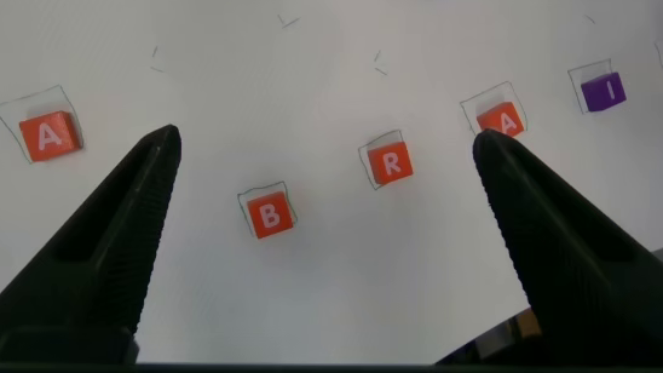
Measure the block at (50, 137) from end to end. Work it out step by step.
Physical size ≈ 3.0 cm
Edge pixels: (43, 115), (56, 156)
Size in the image = √((56 - 43)² + (156 - 115)²) = 43 px
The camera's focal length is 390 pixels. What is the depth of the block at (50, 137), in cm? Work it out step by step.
Depth = focal length · physical size / size in the image = 390 · 3.0 / 43 = 27.2 cm
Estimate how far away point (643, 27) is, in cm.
39.6
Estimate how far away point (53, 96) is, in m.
0.291
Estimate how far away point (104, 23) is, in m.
0.298
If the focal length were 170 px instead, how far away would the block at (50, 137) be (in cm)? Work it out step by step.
Depth = focal length · physical size / size in the image = 170 · 3.0 / 43 = 11.9 cm
